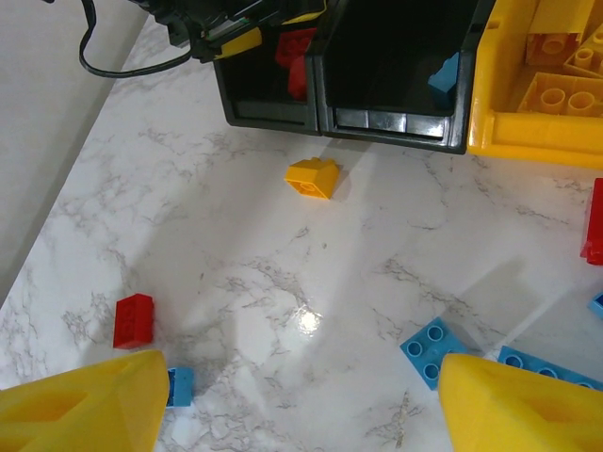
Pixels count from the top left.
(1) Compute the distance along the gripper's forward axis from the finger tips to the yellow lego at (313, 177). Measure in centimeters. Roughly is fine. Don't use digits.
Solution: twenty-two centimetres
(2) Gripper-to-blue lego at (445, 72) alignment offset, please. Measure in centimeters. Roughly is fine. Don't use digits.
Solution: right: ten centimetres / up: six centimetres
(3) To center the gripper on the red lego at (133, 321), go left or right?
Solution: left
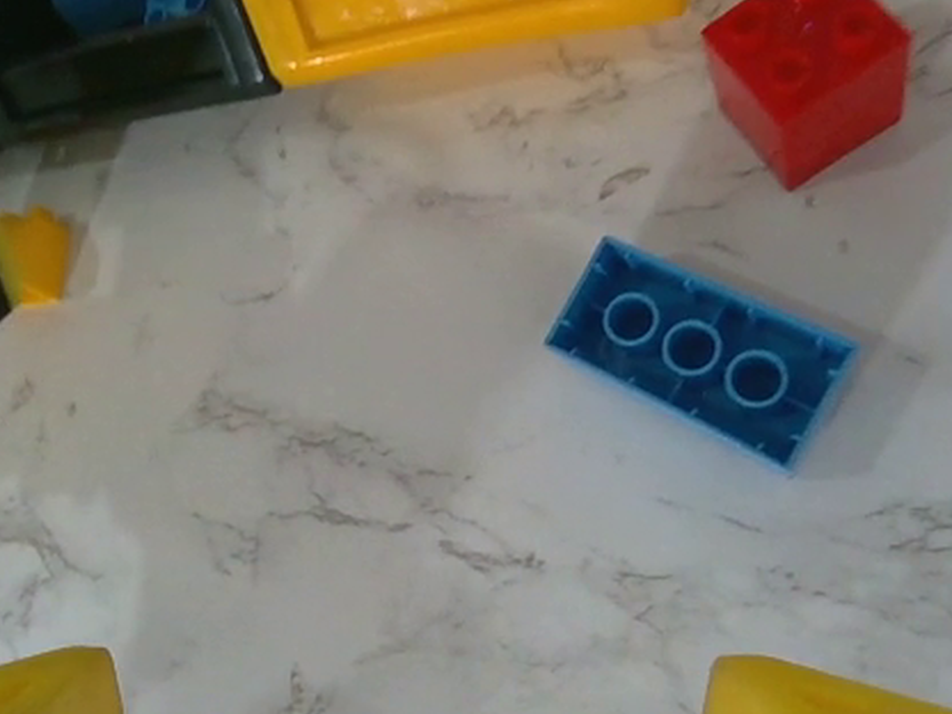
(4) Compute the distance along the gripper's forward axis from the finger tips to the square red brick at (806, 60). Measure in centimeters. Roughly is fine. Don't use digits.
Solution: thirteen centimetres
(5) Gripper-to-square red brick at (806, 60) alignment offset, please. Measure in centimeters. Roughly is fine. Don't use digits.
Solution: right: eight centimetres / up: five centimetres
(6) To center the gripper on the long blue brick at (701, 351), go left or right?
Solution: right
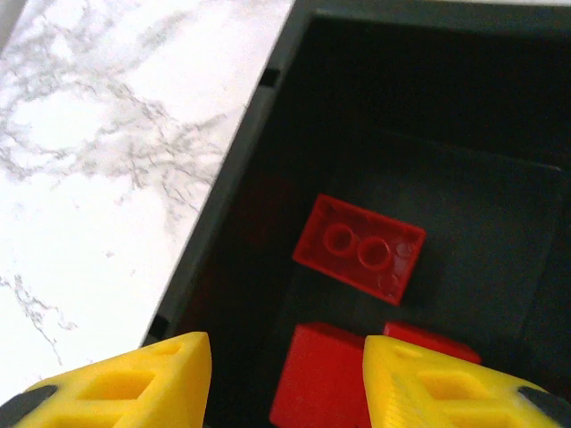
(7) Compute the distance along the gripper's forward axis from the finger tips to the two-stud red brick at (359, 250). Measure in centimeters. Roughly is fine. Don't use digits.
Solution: six centimetres
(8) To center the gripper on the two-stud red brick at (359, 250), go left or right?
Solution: right
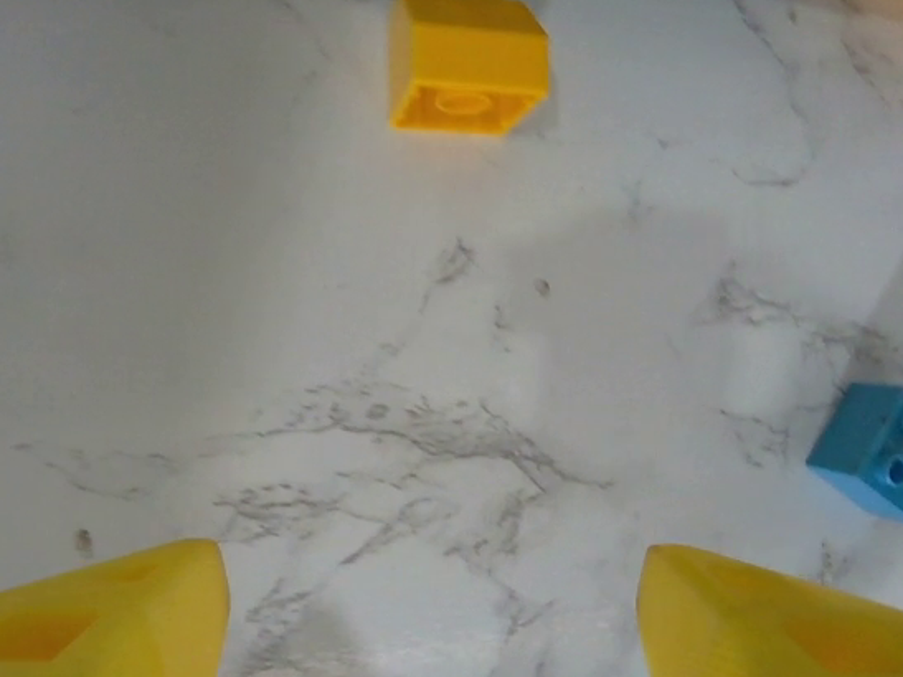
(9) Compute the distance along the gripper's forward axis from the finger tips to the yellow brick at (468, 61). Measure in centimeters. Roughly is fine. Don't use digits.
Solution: nine centimetres
